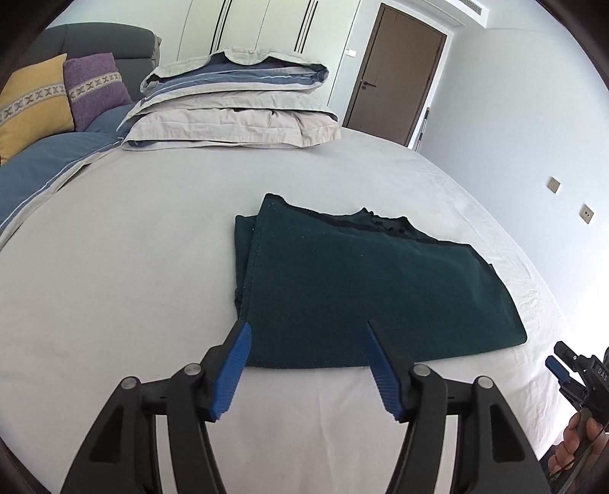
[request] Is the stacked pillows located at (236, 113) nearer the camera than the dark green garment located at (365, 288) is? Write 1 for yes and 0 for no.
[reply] 0
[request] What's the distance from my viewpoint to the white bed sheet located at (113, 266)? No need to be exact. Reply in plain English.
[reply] 9 inches from the camera.
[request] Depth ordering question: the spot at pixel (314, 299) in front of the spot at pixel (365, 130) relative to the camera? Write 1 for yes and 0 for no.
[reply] 1
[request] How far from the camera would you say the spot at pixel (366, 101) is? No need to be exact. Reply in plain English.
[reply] 84 inches or so.
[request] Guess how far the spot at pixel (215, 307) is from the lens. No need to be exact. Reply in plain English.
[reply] The camera is 9 inches from the spot at pixel (215, 307).
